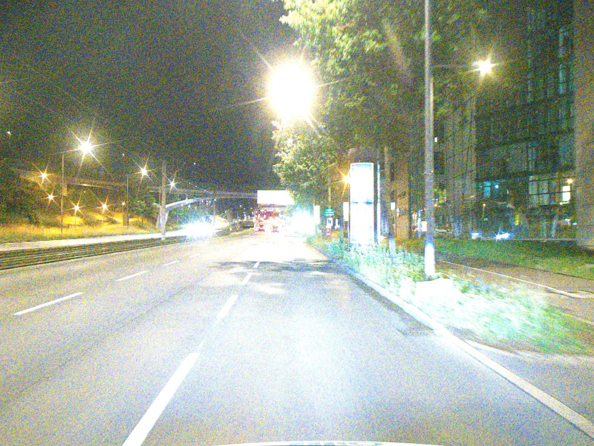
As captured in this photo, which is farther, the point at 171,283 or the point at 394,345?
the point at 171,283

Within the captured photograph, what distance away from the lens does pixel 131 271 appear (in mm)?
18076

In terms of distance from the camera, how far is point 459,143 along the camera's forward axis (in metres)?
68.9

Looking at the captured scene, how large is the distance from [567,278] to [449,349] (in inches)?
394

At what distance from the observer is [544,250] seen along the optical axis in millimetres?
23240

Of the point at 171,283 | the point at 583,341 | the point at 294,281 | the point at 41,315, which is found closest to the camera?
the point at 583,341

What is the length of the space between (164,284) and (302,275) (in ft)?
16.8

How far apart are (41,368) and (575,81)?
89.5 ft

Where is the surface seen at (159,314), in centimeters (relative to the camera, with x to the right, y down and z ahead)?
(-224, 143, 979)

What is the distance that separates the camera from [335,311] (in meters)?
10.7

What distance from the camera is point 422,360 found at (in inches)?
273

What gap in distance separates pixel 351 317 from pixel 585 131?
21.3 m

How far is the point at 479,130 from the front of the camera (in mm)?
69441

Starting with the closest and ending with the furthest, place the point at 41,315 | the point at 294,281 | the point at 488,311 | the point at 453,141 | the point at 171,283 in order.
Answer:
the point at 488,311, the point at 41,315, the point at 171,283, the point at 294,281, the point at 453,141

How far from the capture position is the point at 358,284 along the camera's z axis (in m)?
16.0

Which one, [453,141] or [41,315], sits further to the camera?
[453,141]

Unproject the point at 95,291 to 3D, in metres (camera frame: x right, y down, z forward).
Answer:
(-4.36, 1.41, 13.01)

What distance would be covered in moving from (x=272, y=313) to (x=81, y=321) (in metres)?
3.11

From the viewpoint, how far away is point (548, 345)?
720 cm

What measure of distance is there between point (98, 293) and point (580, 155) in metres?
22.8

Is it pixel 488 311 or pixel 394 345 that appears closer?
pixel 394 345

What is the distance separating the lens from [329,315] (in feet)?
33.4

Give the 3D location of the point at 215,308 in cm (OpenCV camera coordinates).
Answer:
(-146, 145, 1077)
